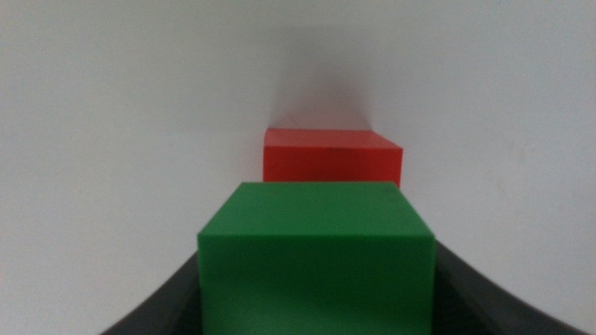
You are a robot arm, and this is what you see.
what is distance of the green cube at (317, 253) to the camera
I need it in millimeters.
around 92 millimetres

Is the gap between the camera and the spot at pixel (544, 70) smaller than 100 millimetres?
nope

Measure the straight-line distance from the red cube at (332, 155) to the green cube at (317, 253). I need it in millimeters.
around 61 millimetres

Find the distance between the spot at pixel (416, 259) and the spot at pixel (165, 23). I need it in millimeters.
around 145 millimetres

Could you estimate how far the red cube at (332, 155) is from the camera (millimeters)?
around 148 millimetres

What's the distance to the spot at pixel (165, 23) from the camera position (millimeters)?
around 179 millimetres

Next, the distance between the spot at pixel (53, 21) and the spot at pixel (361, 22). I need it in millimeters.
around 130 millimetres

